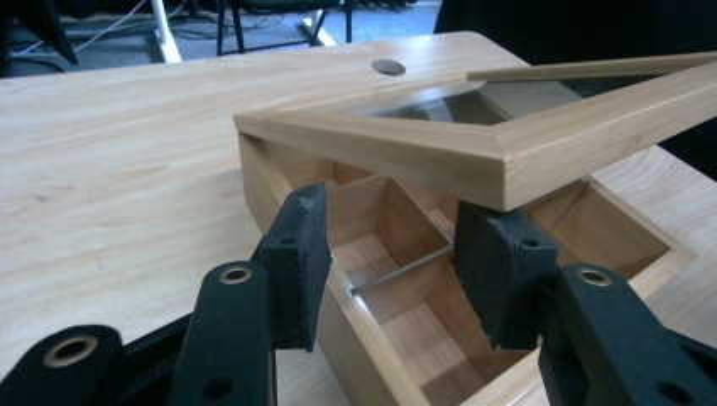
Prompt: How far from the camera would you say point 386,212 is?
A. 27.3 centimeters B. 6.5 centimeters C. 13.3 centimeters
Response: A

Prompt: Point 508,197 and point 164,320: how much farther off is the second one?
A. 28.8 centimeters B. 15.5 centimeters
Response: B

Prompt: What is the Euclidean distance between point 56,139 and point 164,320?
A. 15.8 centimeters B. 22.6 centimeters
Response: B

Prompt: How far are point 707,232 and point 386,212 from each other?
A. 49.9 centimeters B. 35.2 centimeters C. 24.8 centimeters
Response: B

